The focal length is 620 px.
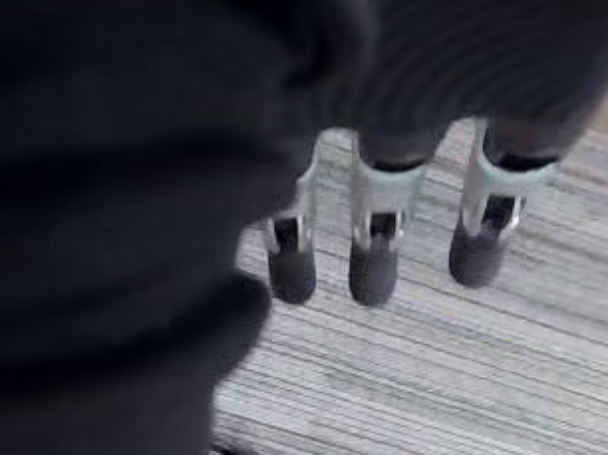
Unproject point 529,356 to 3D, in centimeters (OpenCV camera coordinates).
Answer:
(25.4, 14.6, 70.7)

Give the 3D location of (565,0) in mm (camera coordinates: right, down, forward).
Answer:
(28, -23, 74)

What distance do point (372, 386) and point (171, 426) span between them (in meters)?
0.63

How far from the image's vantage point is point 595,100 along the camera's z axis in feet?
0.31

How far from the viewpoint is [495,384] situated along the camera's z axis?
68.7 centimetres

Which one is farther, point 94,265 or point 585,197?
point 585,197

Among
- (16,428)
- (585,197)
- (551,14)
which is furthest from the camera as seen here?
(585,197)

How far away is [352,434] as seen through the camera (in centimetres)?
63.9

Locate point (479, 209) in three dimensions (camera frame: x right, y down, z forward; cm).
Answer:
(4.2, -0.4, 15.7)

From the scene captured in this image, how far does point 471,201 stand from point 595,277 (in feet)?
2.21

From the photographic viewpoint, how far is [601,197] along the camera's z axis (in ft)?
2.62

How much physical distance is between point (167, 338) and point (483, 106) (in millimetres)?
56

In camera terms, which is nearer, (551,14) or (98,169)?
(98,169)

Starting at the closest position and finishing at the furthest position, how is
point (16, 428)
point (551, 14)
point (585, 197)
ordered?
point (16, 428)
point (551, 14)
point (585, 197)

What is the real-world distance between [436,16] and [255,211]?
0.03 meters

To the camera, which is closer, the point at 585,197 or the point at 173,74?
the point at 173,74

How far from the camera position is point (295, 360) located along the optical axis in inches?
25.80

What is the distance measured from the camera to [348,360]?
2.186 ft

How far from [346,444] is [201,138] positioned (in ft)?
2.06

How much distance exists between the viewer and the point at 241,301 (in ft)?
0.20

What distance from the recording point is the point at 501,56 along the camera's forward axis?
0.08 meters

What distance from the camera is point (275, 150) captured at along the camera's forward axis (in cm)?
6.4
